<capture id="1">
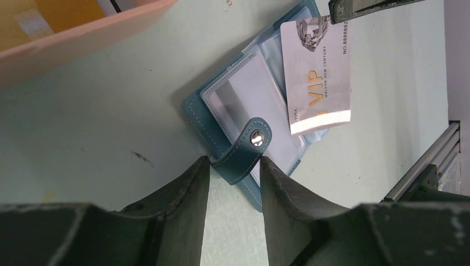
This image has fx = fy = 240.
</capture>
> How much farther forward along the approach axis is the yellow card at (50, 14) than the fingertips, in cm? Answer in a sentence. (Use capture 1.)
The remaining forward travel before the fingers are even with the yellow card at (50, 14) is 1.7 centimeters.
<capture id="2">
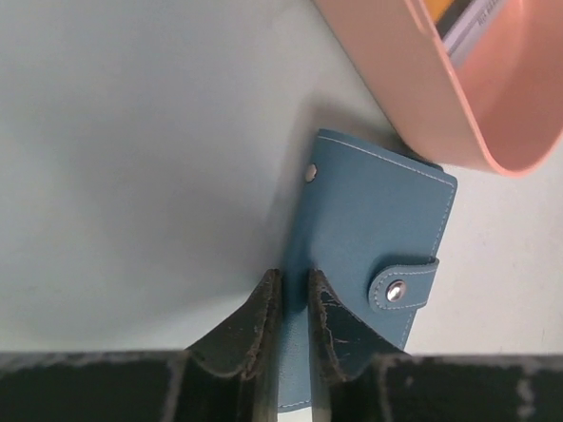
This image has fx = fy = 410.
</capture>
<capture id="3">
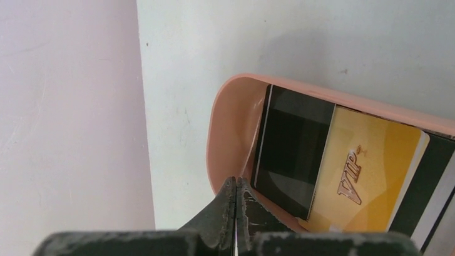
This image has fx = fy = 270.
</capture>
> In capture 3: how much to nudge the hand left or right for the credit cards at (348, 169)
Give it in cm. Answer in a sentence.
Lining my fingers up with the credit cards at (348, 169) takes a sideways move of 6.4 centimeters right.
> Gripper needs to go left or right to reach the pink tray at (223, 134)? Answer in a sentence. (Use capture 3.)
Relative to my fingers, the pink tray at (223, 134) is on my left.
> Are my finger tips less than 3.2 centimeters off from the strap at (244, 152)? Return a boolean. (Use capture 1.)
True
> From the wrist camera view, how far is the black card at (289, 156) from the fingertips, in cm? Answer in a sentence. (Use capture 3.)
The separation between the fingertips and the black card at (289, 156) measures 5.0 centimeters.
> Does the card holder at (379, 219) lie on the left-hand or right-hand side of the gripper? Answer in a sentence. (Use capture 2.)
Relative to the gripper, the card holder at (379, 219) is on the right.
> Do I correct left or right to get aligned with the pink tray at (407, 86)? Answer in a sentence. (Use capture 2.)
Relative to the gripper, the pink tray at (407, 86) is on the right.
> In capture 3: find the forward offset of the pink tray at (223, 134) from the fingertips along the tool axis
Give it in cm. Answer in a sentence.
The forward offset of the pink tray at (223, 134) from the gripper's fingertips along the tool axis is 5.5 centimeters.
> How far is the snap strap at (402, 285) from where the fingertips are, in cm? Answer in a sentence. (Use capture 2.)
The distance separating the snap strap at (402, 285) from the fingertips is 5.1 centimeters.
